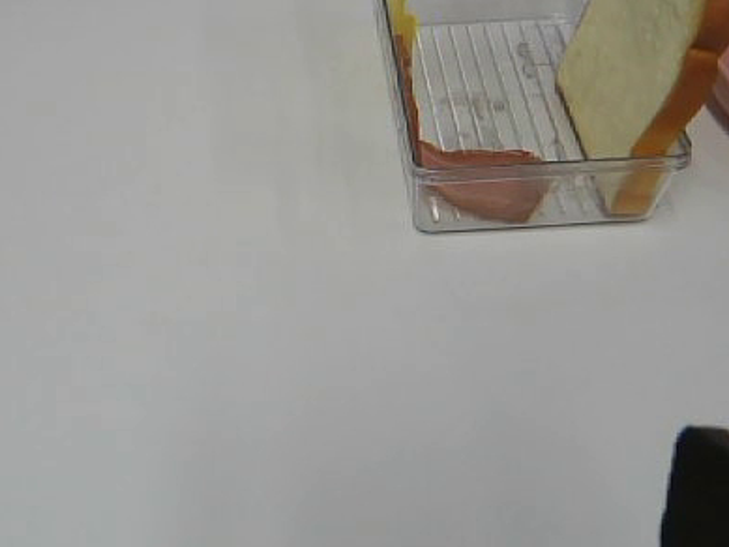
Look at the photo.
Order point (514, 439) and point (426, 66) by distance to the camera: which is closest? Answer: point (514, 439)
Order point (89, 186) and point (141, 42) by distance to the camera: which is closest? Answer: point (89, 186)
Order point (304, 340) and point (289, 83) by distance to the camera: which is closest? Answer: point (304, 340)
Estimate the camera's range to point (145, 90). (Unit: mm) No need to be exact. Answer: 542 millimetres
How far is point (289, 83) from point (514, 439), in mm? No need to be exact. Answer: 259 millimetres
